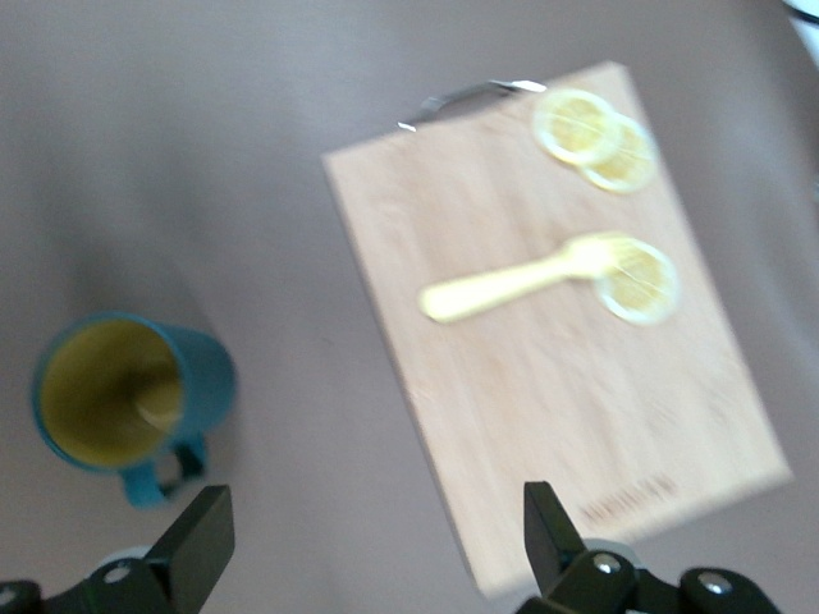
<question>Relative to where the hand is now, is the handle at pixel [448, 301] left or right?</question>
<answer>right</answer>
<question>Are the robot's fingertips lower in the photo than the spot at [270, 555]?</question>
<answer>nope</answer>
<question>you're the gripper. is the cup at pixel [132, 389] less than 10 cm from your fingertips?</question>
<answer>nope</answer>
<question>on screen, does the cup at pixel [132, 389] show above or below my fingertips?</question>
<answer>above</answer>
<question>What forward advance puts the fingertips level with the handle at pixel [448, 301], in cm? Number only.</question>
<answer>18.5</answer>
